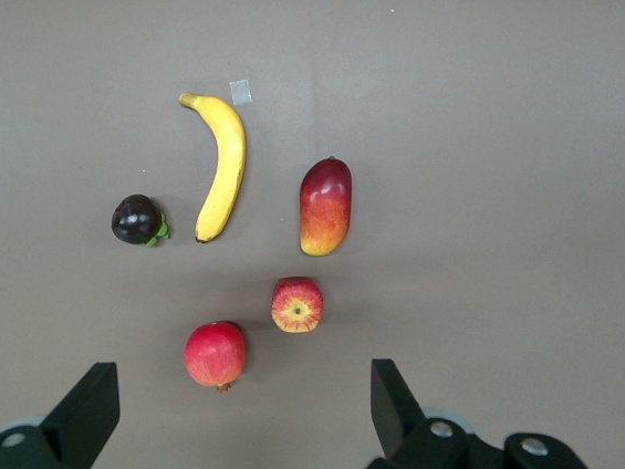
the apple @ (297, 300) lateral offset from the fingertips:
right by 3.7 cm
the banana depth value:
52.5 cm
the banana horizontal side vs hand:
left
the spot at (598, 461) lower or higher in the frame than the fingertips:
lower
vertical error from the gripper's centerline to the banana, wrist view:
up by 14.8 cm
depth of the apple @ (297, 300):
51.2 cm
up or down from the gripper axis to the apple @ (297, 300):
down
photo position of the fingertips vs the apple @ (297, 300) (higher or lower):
lower
